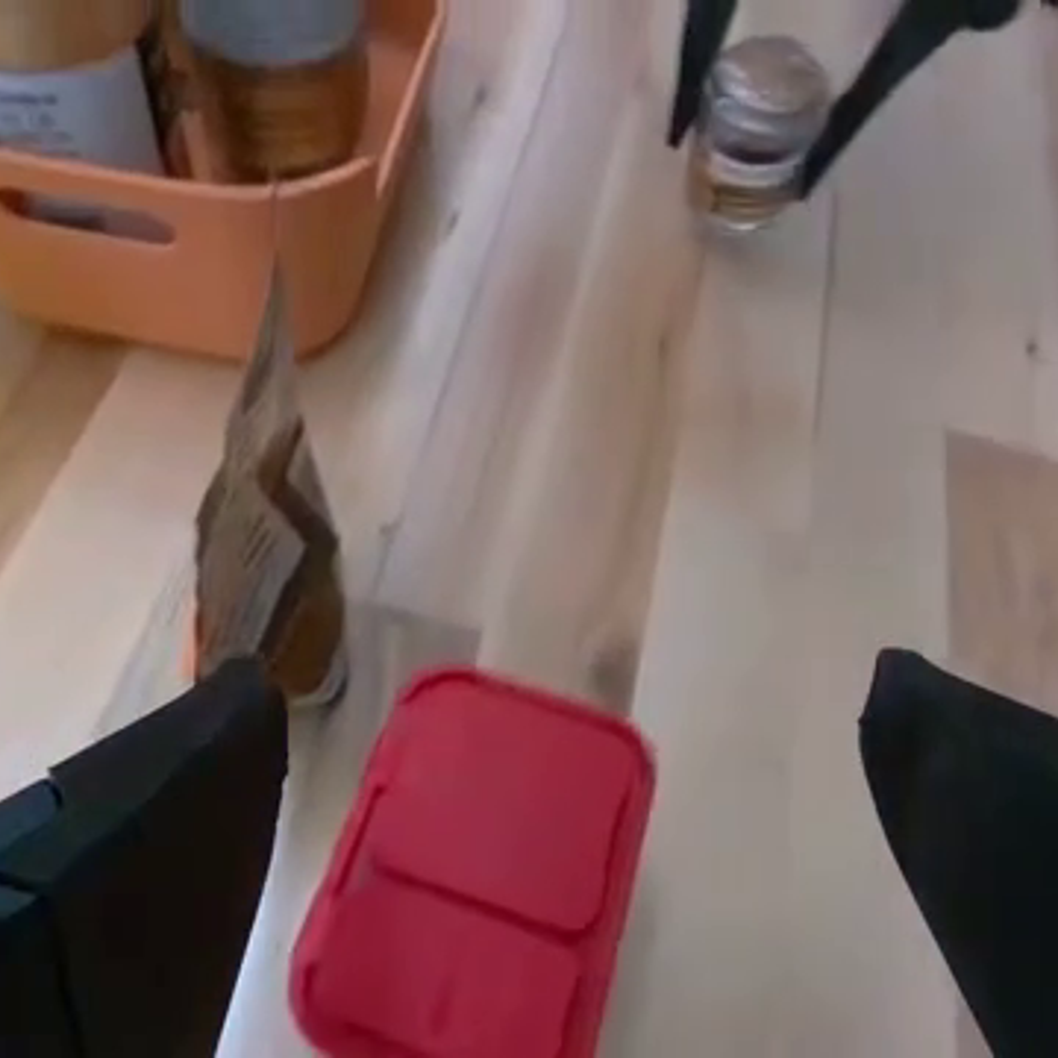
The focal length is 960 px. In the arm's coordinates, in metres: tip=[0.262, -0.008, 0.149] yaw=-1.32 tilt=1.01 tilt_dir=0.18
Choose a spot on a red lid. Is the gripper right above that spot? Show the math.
Red lid: at (465, 915)
Spot straight below the gripper: (510, 866)
Gap right in the image ≈ -0.007 m
Gap up in the image ≈ -0.007 m
Image right, in the arm's axes = (cos(yaw), sin(yaw)) = (cos(-1.32), sin(-1.32)) = (0.248, -0.969)
Image up, in the arm's axes = (-sin(yaw), cos(yaw)) = (0.969, 0.248)
Move = gap right * image right + gap up * image up = -0.007 * (0.248, -0.969) + (-0.007) * (0.969, 0.248) = (-0.009, 0.005) m
Target = tip + move = (0.262, -0.008) + (-0.009, 0.005) = (0.253, -0.003) m
Distance to move = sqrt((-0.009)^2 + 0.005^2) = 0.010 m
Lined up (within 0.02 m)? 0.010 < 0.02, so yes
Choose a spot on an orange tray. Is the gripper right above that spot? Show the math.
Orange tray: at (171, 292)
Spot straight below the gripper: (510, 866)
Gap right in the image ≈ -0.091 m
Gap up in the image ≈ 0.169 m
Image right, in the arm's axes = (cos(yaw), sin(yaw)) = (cos(-1.32), sin(-1.32)) = (0.248, -0.969)
Image up, in the arm's axes = (-sin(yaw), cos(yaw)) = (0.969, 0.248)
Move = gap right * image right + gap up * image up = -0.091 * (0.248, -0.969) + 0.169 * (0.969, 0.248) = (0.141, 0.130) m
Target = tip + move = (0.262, -0.008) + (0.141, 0.130) = (0.403, 0.122) m
Distance to move = sqrt(0.141^2 + 0.130^2) = 0.192 m
Lined up (within 0.02 m)? 0.192 >= 0.02, so no
